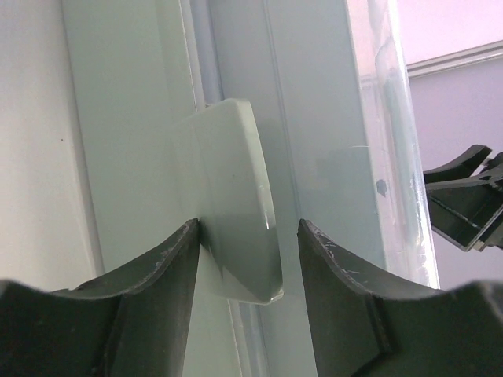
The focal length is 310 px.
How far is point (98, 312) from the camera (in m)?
0.052
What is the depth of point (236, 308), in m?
0.168
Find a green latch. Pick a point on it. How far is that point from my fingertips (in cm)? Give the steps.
Where the fingertips would meet: pixel (250, 227), depth ≈ 14.9 cm
Green latch: pixel (232, 181), depth ≈ 14.3 cm
Forward = object depth - fingertip depth = 14.3 - 14.9 = -0.6 cm
Right of the fingertips ≈ -0.8 cm
Down from the fingertips ≈ -2.2 cm
Total distance = √(forward² + right² + down²) = √((-0.6)² + (-0.8)² + (-2.2)²) = 2.4 cm
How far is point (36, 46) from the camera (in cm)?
19.4
